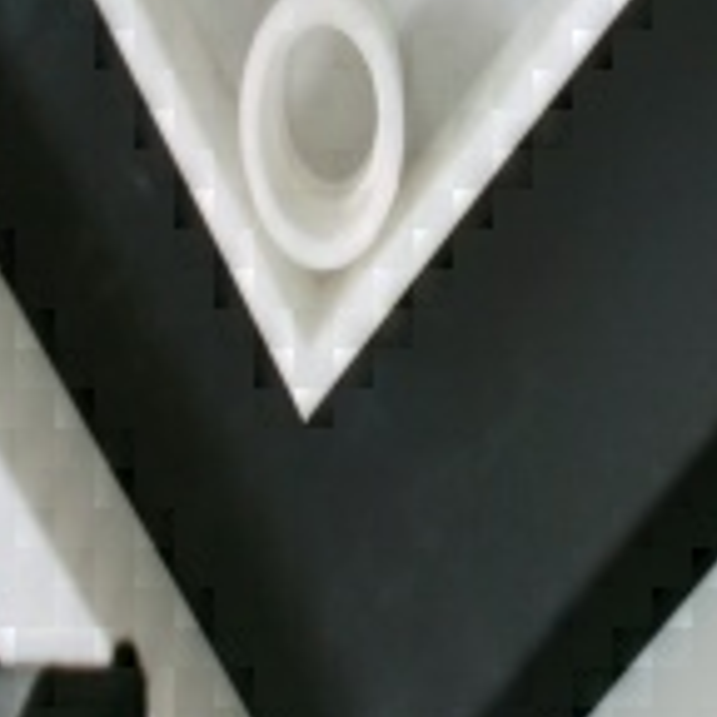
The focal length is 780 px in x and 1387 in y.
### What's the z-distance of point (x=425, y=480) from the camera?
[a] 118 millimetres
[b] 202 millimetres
[b]

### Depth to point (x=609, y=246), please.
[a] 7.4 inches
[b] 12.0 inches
[a]

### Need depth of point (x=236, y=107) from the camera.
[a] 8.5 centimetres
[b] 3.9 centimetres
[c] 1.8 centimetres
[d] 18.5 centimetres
[d]

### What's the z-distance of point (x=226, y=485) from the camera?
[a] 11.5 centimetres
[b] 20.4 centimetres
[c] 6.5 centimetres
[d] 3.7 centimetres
[b]

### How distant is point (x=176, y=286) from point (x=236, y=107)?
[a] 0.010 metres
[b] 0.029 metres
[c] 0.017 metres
[b]

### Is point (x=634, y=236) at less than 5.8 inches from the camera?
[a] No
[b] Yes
[a]

